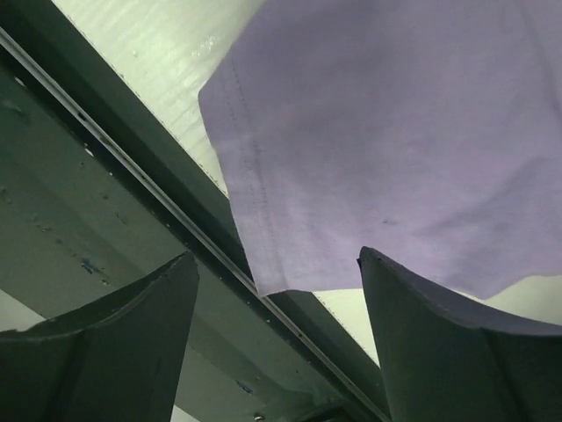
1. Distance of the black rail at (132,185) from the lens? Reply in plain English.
Maybe 18.6 centimetres.
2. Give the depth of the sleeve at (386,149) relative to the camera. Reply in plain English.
16.6 centimetres.
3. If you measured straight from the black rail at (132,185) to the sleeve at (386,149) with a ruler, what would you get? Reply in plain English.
Best guess: 13.5 centimetres.
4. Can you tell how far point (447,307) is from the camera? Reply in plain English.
The camera is 8.1 centimetres from point (447,307).
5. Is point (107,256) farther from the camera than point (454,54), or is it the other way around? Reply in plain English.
Point (107,256) is further away.
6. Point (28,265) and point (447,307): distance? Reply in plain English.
Straight line: 23.6 centimetres.
